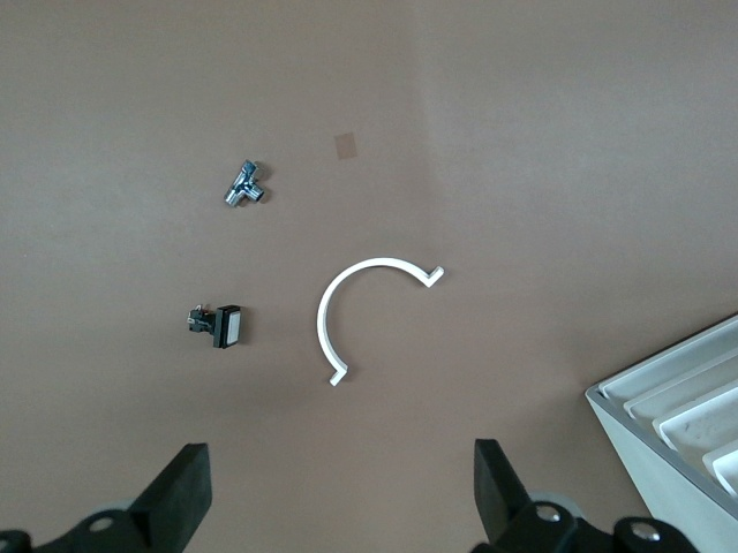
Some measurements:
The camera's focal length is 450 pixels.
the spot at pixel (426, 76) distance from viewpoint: 534 mm
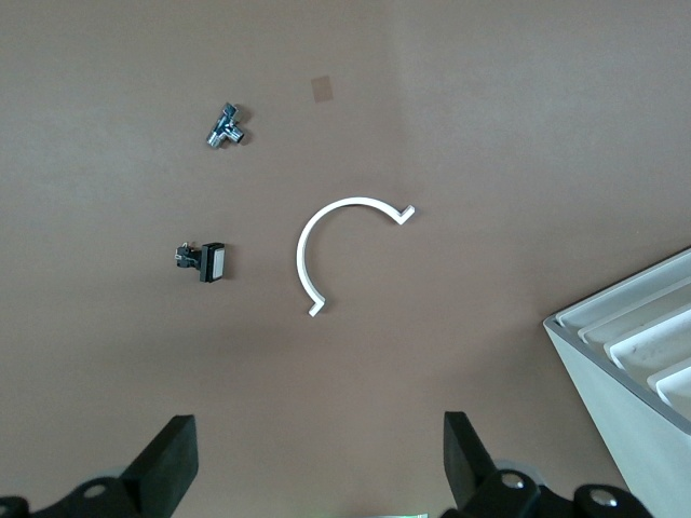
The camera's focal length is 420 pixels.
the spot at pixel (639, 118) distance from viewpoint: 526 mm
